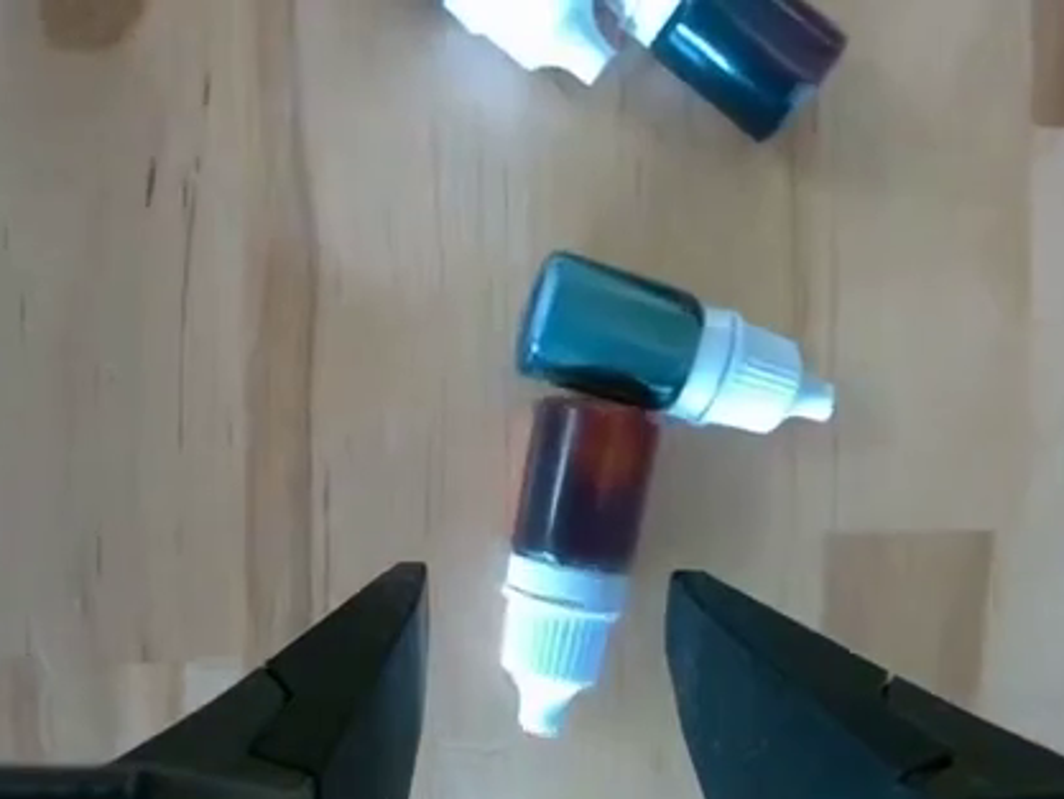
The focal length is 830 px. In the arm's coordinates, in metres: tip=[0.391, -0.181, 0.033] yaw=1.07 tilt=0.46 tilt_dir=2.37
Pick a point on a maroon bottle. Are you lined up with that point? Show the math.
Maroon bottle: pixel (588, 486)
Where the gripper would land: (555, 608)
Error right in the image: about 0.004 m
Error up in the image: about 0.017 m
Image right, in the arm's axes = (cos(yaw), sin(yaw)) = (cos(1.07), sin(1.07)) = (0.480, 0.877)
Image up, in the arm's axes = (-sin(yaw), cos(yaw)) = (-0.877, 0.480)
Move = error right * image right + error up * image up = 0.004 * (0.480, 0.877) + 0.017 * (-0.877, 0.480) = (-0.013, 0.012) m
Target = tip + move = (0.391, -0.181) + (-0.013, 0.012) = (0.378, -0.169) m
Distance to move = sqrt((-0.013)^2 + 0.012^2) = 0.018 m
Lined up (within 0.02 m)? 0.018 < 0.02, so yes
